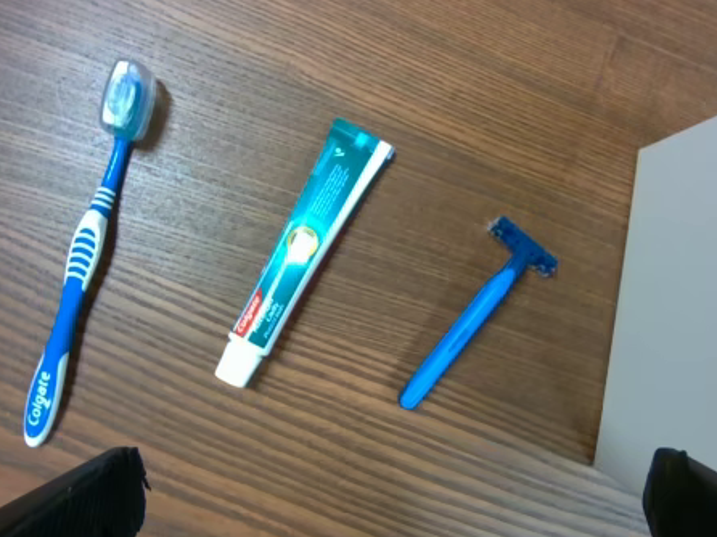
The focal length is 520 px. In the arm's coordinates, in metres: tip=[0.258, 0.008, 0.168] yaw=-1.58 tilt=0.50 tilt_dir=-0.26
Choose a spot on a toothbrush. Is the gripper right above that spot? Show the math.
Toothbrush: at (127, 103)
Where the gripper would land: (347, 363)
Offset right in the picture ≈ -0.104 m
Offset up in the picture ≈ 0.121 m
Picture right, in the arm's axes = (cos(yaw), sin(yaw)) = (cos(-1.58), sin(-1.58)) = (-0.009, -1.000)
Picture up, in the arm's axes = (-sin(yaw), cos(yaw)) = (1.000, -0.009)
Move = offset right · picture right + offset up · picture up = -0.104 · (-0.009, -1.000) + 0.121 · (1.000, -0.009) = (0.122, 0.103) m
Target = tip + move = (0.258, 0.008) + (0.122, 0.103) = (0.380, 0.111) m
Length of the move = √(0.122² + 0.103²) = 0.160 m
Lined up (within 0.02 m)? 0.160 ≥ 0.02, so no
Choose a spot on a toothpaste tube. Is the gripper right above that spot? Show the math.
Toothpaste tube: at (356, 153)
Where the gripper would land: (347, 363)
Offset right in the picture ≈ 0.001 m
Offset up in the picture ≈ 0.107 m
Picture right, in the arm's axes = (cos(yaw), sin(yaw)) = (cos(-1.58), sin(-1.58)) = (-0.009, -1.000)
Picture up, in the arm's axes = (-sin(yaw), cos(yaw)) = (1.000, -0.009)
Move = offset right · picture right + offset up · picture up = 0.001 · (-0.009, -1.000) + 0.107 · (1.000, -0.009) = (0.107, -0.002) m
Target = tip + move = (0.258, 0.008) + (0.107, -0.002) = (0.365, 0.006) m
Length of the move = √(0.107² + (-0.002)²) = 0.107 m
Lined up (within 0.02 m)? 0.107 ≥ 0.02, so no
